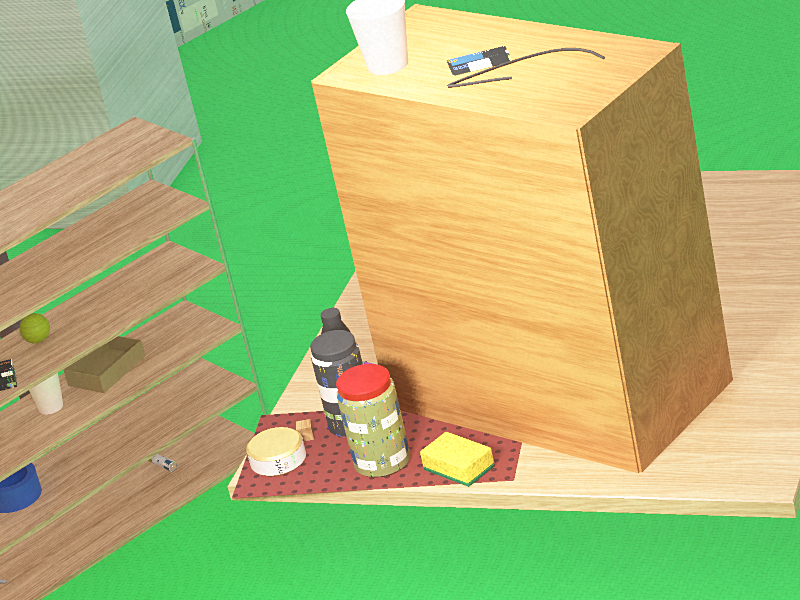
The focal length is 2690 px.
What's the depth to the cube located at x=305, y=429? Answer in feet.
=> The cube located at x=305, y=429 appears at a camera distance of 13.2 ft.
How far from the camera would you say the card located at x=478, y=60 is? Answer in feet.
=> Seen from the camera, the card located at x=478, y=60 lies at a depth of 12.3 ft.
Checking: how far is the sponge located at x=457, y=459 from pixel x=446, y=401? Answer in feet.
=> The actual distance between the sponge located at x=457, y=459 and pixel x=446, y=401 is close to 0.5 ft.
